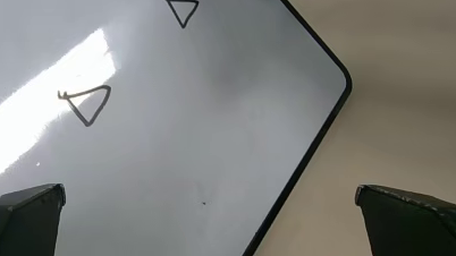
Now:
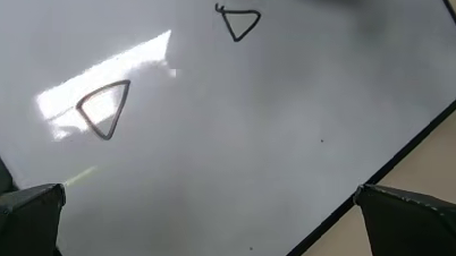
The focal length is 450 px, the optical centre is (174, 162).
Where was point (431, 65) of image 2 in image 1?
[301, 89]
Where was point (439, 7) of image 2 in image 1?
[296, 29]
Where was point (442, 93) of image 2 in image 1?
[318, 113]
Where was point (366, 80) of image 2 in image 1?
[237, 128]
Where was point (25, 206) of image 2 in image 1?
on the gripper
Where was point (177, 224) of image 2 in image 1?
out of view
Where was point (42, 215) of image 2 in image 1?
on the gripper
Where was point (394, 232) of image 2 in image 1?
on the gripper
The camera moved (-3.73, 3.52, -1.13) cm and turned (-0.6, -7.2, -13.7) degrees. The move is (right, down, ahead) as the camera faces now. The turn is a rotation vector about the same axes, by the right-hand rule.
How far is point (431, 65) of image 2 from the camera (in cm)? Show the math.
In image 1: (301, 89)
Lens distortion: small
Corrected for the turn = (301, 89) rotated by (0.6, 7.2, 13.7) degrees = (380, 121)
Parallax in y = 121 - 65 = 56 px
Pixels from centre = 121 - 162 = -41 px
Depth = (focal length * move down - pixels from centre * move ahead) / parallax = (450 * 3.52 - (-41) * (-1.13)) / 56 = (1584 - 46.33) / 56 = 1537.67 / 56 = 27.5 cm
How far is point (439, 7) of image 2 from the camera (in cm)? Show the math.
In image 1: (296, 29)
Lens distortion: too large to triangulate
Depth by eye ≈ 27.0 cm
